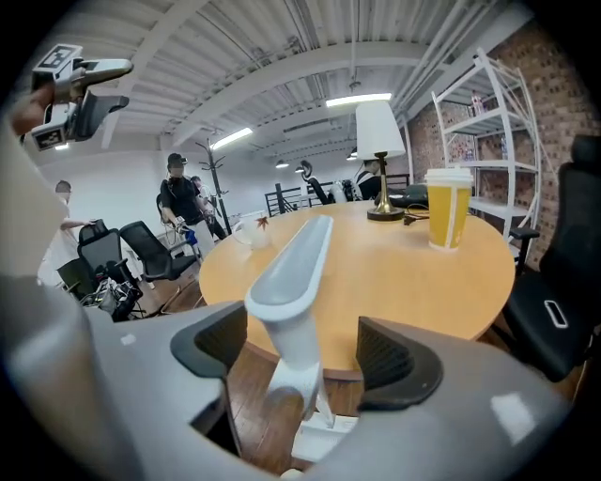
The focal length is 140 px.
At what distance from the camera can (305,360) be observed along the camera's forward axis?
3.11 inches

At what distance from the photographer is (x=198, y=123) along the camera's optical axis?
1808 millimetres

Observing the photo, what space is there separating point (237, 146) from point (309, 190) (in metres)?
3.19

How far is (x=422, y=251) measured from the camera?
0.20 meters

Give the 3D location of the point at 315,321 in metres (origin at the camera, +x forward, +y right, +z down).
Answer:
(0.126, 0.014, 0.085)

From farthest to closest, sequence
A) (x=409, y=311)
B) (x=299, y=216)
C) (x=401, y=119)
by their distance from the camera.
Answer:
1. (x=401, y=119)
2. (x=299, y=216)
3. (x=409, y=311)

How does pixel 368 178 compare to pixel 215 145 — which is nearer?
pixel 368 178

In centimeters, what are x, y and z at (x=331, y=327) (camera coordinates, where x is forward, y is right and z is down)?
(11.6, 2.8, 8.5)

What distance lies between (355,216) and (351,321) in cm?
45.0

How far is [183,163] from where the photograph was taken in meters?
1.16

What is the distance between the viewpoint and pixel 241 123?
9.222 ft

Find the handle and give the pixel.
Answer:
(292, 283)

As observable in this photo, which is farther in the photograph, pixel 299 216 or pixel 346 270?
pixel 299 216

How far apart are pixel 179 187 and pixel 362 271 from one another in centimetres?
186.1

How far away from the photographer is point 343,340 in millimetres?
101

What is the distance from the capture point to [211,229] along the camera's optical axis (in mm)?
1656

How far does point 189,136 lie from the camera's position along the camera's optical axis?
2073 millimetres

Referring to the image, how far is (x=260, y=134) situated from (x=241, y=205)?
2431 mm
